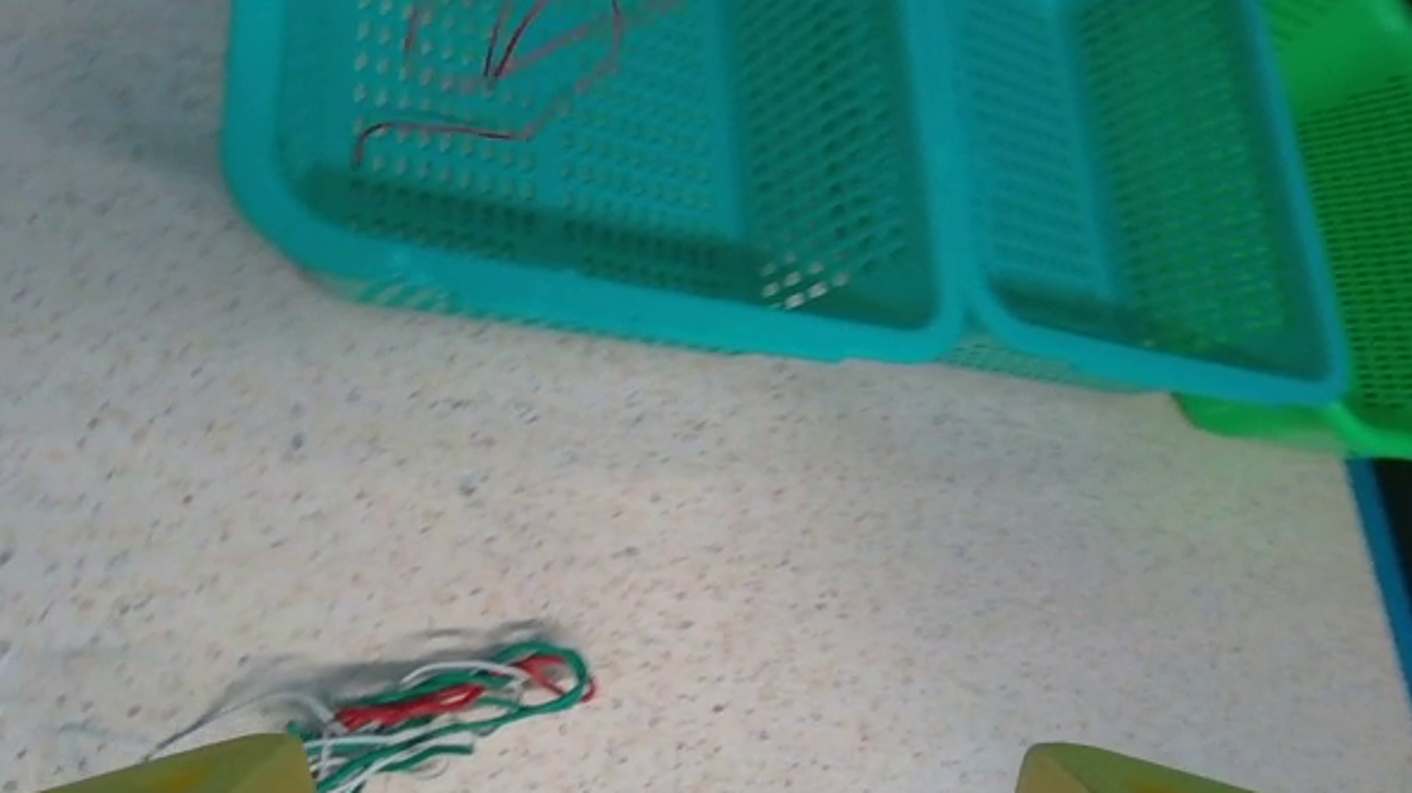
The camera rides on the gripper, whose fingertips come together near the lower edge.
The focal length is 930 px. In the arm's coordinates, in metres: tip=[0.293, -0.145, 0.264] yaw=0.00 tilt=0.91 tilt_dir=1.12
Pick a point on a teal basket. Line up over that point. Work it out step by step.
Teal basket: at (948, 113)
Going straight down, the gripper lands at: (297, 756)
Gap right in the image ≈ 0.210 m
Gap up in the image ≈ 0.253 m
Image right, in the arm's axes = (cos(yaw), sin(yaw)) = (cos(0.00), sin(0.00)) = (1.000, 0.000)
Image up, in the arm's axes = (-sin(yaw), cos(yaw)) = (0.000, 1.000)
Move = gap right · image right + gap up · image up = 0.210 · (1.000, 0.000) + 0.253 · (0.000, 1.000) = (0.210, 0.253) m
Goal = tip + move = (0.293, -0.145) + (0.210, 0.253) = (0.503, 0.108) m
Length of the move = √(0.210² + 0.253²) = 0.329 m
Lined up before the move (within 0.02 m)? 0.329 ≥ 0.02, so no
